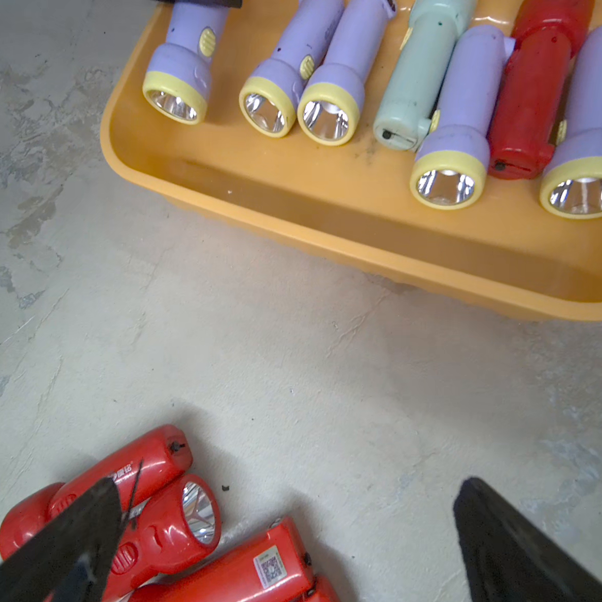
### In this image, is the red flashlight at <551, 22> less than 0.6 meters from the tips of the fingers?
yes

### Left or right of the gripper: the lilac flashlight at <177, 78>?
left

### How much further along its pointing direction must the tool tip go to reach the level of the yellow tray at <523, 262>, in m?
about 0.161 meters

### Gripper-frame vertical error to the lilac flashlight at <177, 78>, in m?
up 0.114 meters

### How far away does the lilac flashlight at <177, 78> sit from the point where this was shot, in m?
about 0.257 meters

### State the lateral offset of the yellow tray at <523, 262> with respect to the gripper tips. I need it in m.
right 0.157 meters

